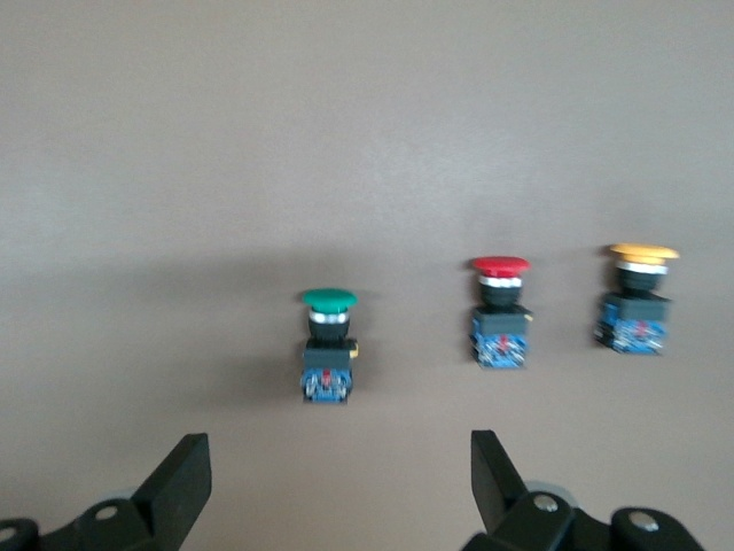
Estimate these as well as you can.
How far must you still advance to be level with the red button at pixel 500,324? around 14.6 centimeters
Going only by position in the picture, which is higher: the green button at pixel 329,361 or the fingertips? the green button at pixel 329,361
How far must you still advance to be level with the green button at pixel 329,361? around 14.7 centimeters
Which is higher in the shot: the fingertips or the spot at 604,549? the fingertips
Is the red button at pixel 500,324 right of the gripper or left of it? right
